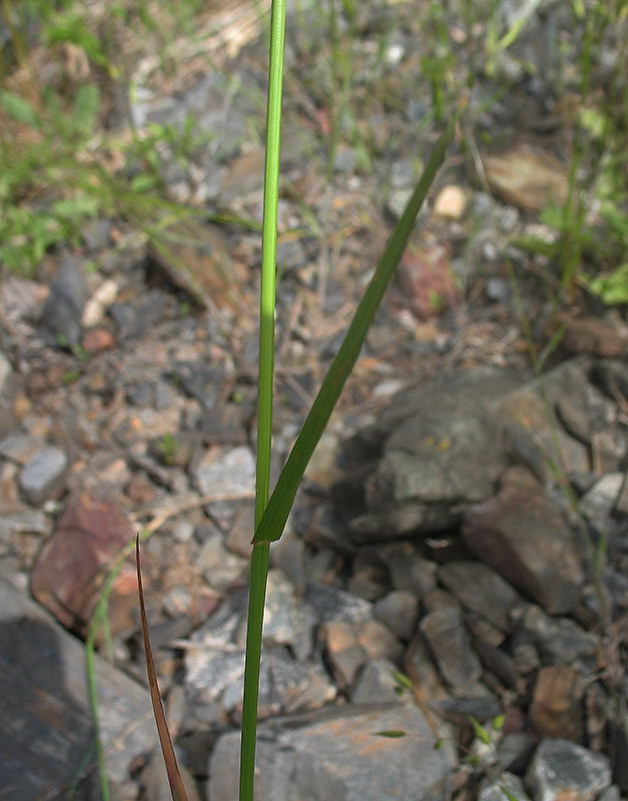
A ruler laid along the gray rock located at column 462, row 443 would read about one hundred sixty-one millimetres.
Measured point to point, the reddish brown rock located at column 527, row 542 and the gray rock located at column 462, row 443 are seventy-three millimetres apart.
